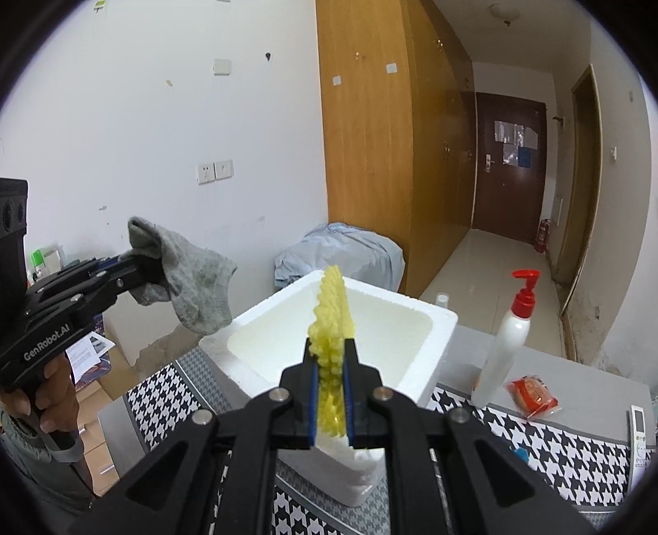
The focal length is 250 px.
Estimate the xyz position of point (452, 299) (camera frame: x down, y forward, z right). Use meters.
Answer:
(0.150, 1.774, 0.949)

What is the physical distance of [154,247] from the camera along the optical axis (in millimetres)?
117

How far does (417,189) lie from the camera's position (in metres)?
1.27

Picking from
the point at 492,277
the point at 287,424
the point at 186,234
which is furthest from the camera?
the point at 492,277

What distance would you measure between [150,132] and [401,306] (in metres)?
1.07

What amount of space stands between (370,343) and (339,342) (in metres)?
0.20

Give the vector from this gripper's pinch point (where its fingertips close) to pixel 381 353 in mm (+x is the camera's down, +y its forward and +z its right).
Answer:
(47, 149, 58)

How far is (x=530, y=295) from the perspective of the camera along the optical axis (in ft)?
0.69

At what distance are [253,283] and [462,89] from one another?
2672mm

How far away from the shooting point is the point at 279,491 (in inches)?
8.00

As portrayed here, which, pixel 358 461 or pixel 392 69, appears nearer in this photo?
pixel 358 461

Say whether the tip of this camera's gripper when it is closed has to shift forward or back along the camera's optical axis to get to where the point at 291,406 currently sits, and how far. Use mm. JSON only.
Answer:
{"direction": "back", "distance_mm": 54}

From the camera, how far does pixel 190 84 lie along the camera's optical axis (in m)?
0.70

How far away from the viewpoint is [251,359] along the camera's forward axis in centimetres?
23.9

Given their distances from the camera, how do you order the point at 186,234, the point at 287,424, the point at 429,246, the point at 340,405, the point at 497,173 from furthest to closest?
the point at 497,173
the point at 429,246
the point at 186,234
the point at 340,405
the point at 287,424

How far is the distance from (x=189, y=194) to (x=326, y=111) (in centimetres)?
96.2

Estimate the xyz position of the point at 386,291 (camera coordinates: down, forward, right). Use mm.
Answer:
(12, 263, 60)

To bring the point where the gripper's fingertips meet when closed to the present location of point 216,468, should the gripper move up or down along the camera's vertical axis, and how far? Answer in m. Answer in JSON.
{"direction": "down", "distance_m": 0.021}

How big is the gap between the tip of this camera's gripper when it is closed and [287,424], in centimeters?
6.3

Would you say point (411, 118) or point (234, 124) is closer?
point (234, 124)

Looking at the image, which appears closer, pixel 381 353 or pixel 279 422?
pixel 279 422

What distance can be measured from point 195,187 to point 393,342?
1.04 metres

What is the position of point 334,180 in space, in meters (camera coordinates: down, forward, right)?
(-0.630, 1.503, 0.032)

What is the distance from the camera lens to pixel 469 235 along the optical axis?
299.0 centimetres

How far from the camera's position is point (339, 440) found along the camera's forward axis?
123 millimetres

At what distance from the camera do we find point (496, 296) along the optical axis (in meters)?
1.74

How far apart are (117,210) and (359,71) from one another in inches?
54.00
